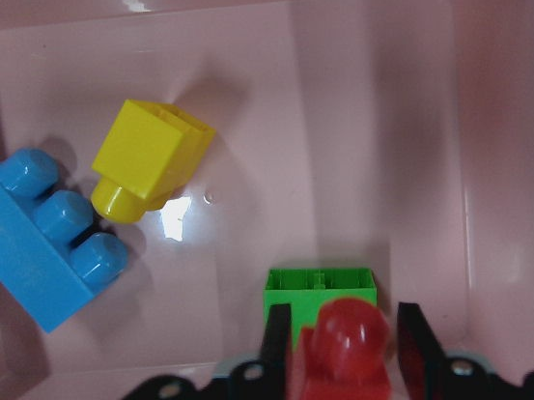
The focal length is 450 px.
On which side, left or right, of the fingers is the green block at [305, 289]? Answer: left
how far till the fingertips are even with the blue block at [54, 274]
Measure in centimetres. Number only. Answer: 8.9
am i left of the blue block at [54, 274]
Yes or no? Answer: No
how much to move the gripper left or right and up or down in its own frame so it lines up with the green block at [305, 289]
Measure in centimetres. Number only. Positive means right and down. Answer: (-1.5, 2.4)
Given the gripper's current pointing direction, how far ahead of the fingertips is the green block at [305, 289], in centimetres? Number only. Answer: 9.9
